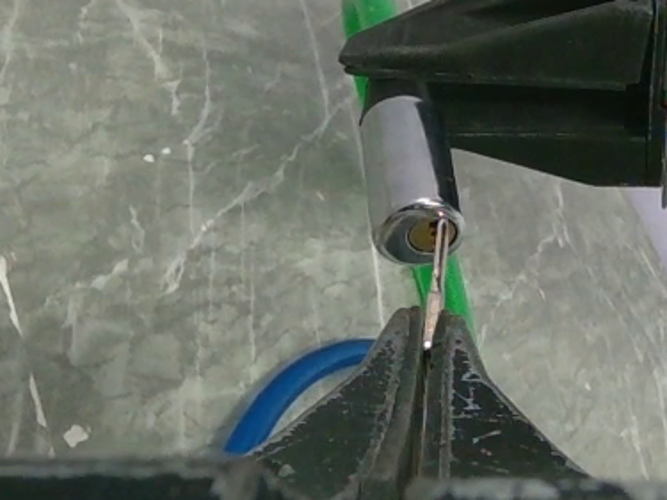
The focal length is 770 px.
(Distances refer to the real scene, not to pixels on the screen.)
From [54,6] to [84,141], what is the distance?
66 millimetres

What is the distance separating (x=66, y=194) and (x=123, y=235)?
2.4 cm

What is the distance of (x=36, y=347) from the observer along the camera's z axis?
0.261 metres

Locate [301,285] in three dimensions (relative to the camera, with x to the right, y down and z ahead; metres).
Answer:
(-0.013, 0.016, 0.352)

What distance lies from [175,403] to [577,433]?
264 mm

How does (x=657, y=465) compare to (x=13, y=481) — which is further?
(x=657, y=465)

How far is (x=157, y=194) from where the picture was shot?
1.064 feet

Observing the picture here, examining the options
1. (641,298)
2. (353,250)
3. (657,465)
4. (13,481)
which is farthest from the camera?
(641,298)

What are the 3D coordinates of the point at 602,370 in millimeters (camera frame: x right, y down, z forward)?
(183, 83, 504)

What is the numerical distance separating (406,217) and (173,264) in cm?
16.2

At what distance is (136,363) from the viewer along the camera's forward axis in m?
0.281

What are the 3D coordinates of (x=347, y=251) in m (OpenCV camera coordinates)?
(0.008, 0.001, 0.386)

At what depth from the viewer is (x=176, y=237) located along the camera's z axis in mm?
320

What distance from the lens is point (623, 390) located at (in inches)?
20.17

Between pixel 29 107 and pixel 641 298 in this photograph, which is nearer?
pixel 29 107

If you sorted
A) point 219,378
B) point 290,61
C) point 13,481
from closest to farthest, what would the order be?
point 13,481, point 219,378, point 290,61

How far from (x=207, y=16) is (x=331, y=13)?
11.3 cm

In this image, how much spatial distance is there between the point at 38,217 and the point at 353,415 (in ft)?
0.719

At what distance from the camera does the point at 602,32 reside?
0.175 m

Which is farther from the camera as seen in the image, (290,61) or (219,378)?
(290,61)

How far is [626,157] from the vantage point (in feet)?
0.659

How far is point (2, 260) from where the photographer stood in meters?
0.268

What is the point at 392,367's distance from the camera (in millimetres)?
109
